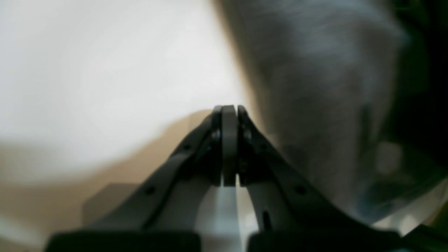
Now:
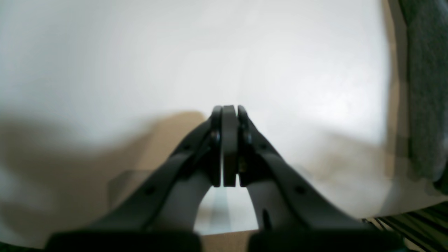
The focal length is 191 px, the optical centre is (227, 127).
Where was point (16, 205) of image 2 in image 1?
out of view
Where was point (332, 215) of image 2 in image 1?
on the gripper
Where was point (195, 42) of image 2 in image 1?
out of view
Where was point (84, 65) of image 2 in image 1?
out of view
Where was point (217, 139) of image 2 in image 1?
on the gripper
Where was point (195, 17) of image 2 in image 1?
out of view
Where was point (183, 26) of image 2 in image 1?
out of view
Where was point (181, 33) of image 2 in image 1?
out of view
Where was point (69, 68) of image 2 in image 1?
out of view
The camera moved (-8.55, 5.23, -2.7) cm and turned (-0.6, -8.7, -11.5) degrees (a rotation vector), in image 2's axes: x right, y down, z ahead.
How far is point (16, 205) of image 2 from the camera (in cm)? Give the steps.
In image 1: out of view, so can't triangulate
Depth by eye ≈ 13.6 cm
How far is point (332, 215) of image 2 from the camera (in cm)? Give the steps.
In image 1: it moves with the camera, so can't triangulate
Depth by eye ≈ 5.4 cm
